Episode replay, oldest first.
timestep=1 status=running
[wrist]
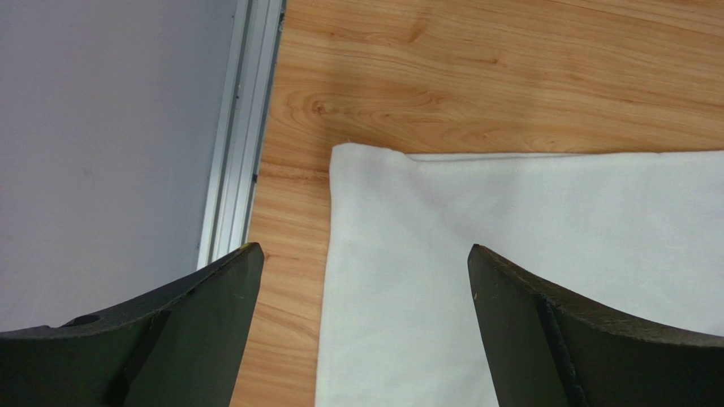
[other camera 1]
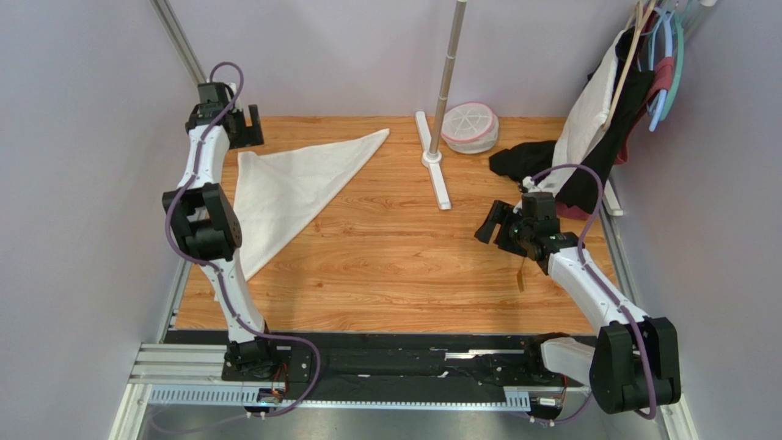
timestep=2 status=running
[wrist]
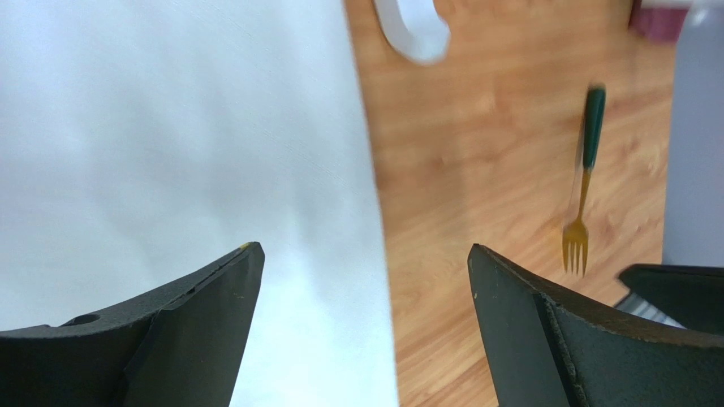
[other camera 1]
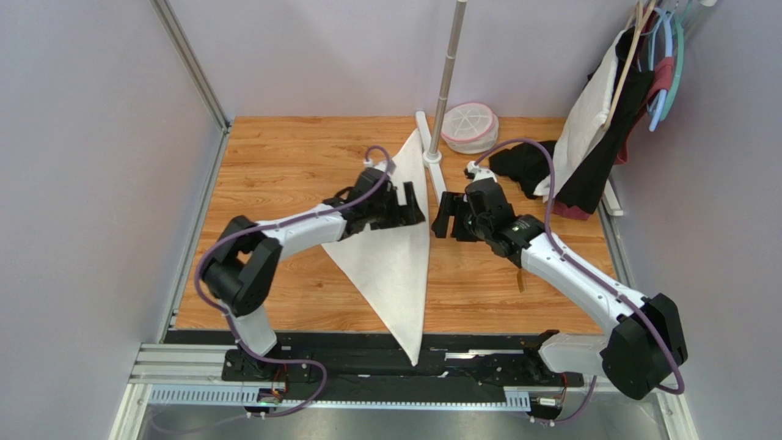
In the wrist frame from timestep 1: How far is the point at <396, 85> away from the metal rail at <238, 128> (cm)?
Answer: 13.7 cm.
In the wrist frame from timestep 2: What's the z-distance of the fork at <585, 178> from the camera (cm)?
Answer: 38.1 cm.
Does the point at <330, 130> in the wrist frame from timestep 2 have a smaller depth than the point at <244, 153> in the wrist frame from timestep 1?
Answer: Yes.
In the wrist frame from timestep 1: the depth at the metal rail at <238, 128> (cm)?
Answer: 30.8 cm.
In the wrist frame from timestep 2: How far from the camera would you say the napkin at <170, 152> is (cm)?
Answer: 17.4 cm.
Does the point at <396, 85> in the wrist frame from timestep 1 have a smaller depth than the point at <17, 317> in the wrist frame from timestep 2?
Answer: No.
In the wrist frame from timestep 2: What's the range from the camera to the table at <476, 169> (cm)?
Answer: 29.2 cm.
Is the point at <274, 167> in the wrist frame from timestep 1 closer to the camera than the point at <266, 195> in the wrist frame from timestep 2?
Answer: No.
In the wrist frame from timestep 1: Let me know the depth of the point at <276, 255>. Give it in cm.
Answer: 28.9 cm.
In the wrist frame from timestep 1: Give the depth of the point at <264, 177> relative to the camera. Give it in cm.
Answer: 28.2 cm.
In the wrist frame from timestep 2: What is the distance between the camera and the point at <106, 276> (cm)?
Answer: 16.8 cm.
